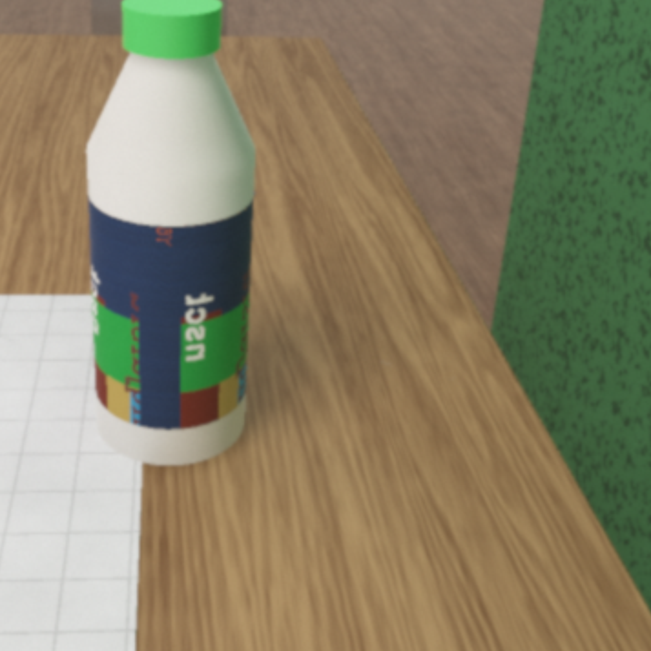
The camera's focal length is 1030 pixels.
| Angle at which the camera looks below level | 31 deg |
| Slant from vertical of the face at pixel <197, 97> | 25 deg |
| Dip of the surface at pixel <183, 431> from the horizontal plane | 89 deg |
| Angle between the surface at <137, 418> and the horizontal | 89 deg |
